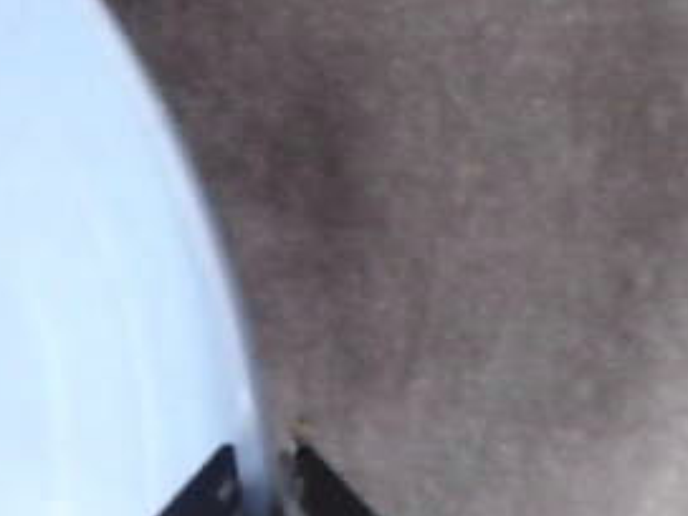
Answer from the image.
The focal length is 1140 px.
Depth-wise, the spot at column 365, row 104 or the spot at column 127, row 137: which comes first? The spot at column 127, row 137 is closer to the camera.
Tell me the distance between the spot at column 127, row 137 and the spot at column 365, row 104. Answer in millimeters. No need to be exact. Just about 93 millimeters.
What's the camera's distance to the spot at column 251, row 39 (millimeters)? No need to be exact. Approximately 240 millimeters.
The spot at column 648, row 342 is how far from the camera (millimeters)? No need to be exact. It's roughly 207 millimeters from the lens.
